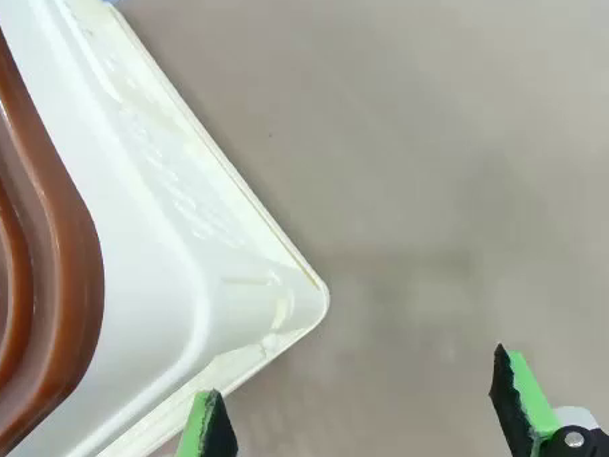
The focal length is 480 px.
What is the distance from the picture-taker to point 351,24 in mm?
270

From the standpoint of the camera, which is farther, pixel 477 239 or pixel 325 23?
pixel 325 23

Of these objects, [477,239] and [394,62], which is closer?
[477,239]

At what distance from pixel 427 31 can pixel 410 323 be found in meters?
0.166

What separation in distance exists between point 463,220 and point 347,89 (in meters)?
0.097

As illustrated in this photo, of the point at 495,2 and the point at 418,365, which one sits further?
the point at 495,2

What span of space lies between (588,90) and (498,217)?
0.316 feet

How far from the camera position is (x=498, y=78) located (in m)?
0.248

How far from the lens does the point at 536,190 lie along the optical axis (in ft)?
0.769

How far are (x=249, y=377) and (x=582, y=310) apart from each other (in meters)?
0.180

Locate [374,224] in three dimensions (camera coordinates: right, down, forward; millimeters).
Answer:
(36, -2, 249)

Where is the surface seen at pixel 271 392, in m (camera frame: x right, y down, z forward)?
(-0.019, 0.086, 0.246)

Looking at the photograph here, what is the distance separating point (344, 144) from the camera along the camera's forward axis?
10.17 inches

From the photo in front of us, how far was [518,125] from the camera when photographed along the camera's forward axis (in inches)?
9.51

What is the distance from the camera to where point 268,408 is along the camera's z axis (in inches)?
9.63

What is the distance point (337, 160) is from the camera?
0.846ft

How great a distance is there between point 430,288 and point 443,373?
0.044m

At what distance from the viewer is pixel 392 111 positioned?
0.256m

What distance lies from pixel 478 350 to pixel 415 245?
63 mm

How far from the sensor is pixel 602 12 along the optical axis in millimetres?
241

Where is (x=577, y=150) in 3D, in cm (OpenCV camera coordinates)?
(14.8, -4.5, 23.3)
